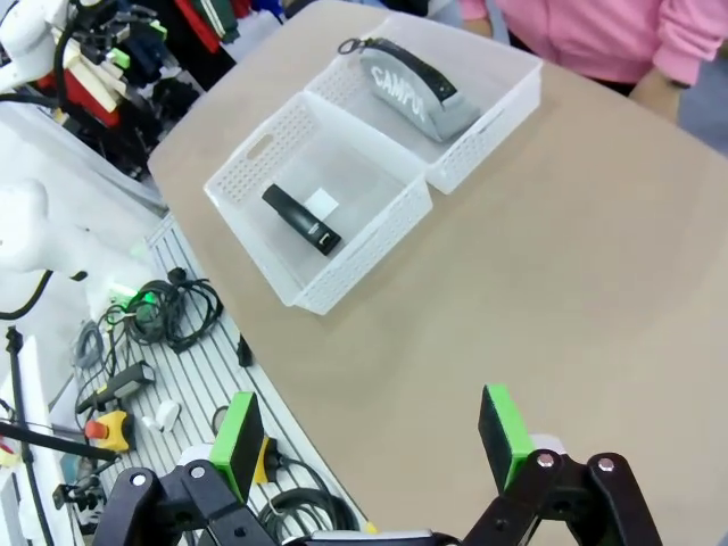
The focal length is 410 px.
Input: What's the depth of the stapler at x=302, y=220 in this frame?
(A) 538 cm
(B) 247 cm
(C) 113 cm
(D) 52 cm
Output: D
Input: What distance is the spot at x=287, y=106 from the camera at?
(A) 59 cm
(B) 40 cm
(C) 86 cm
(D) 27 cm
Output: A
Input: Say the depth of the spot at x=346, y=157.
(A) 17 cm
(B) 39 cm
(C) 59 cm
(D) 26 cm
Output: C
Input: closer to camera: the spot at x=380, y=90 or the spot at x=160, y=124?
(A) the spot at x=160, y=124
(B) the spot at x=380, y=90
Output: B
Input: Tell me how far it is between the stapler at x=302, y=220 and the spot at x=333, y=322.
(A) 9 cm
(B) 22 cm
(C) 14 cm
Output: C
